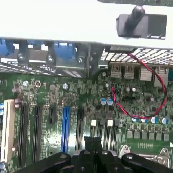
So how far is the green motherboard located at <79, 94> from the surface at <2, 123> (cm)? 11.8 cm
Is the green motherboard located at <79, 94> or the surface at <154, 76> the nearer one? Closer: the surface at <154, 76>
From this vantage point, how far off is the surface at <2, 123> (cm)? Approximately 20.2 cm.
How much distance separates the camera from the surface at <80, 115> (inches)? The camera is 7.9 in from the surface at <80, 115>.
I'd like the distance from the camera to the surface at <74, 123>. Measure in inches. Its depth is about 8.1 in.
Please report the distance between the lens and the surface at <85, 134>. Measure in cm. Its depth is about 20.4 cm.
